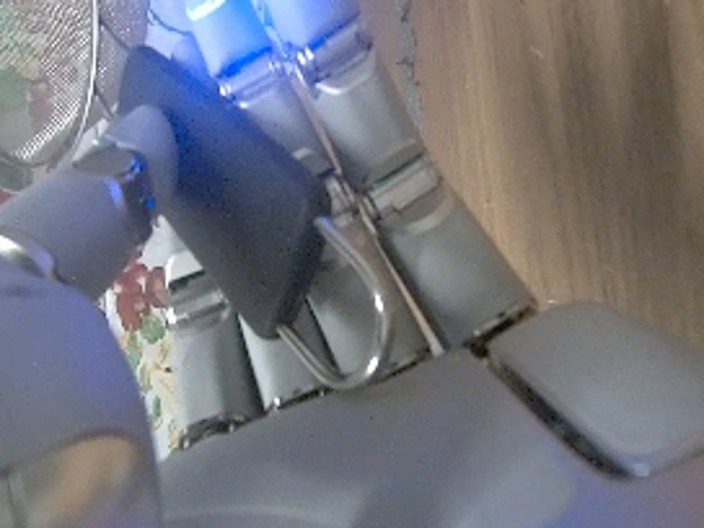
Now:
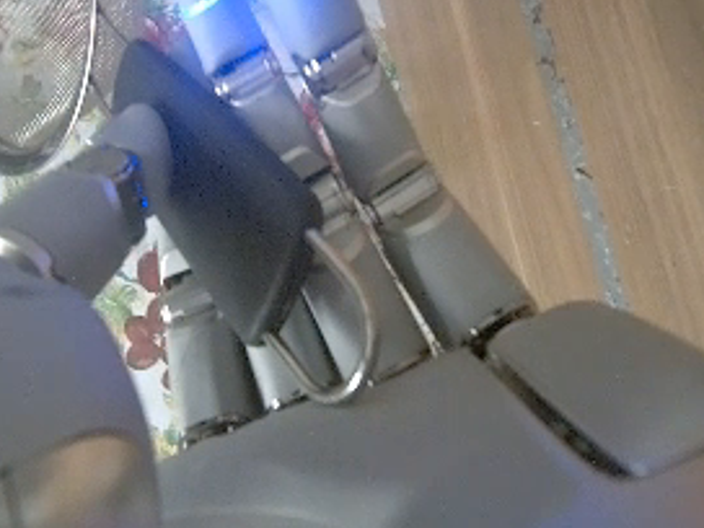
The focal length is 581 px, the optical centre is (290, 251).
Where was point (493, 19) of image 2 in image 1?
[371, 11]
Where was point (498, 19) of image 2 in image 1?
[375, 12]
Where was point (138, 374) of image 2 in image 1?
out of view
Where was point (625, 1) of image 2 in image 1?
[474, 10]
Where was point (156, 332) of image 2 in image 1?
out of view
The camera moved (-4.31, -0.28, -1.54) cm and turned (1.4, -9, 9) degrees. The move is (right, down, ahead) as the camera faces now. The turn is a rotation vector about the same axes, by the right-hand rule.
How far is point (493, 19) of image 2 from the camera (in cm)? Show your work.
Same point in image 1: (371, 11)
Lens distortion: small, but non-square pixels can throw off triangulation
Estimated depth ≈ 36.1 cm
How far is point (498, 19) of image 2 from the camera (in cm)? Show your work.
Same point in image 1: (375, 12)
Lens distortion: small, but non-square pixels can throw off triangulation
Estimated depth ≈ 35.5 cm
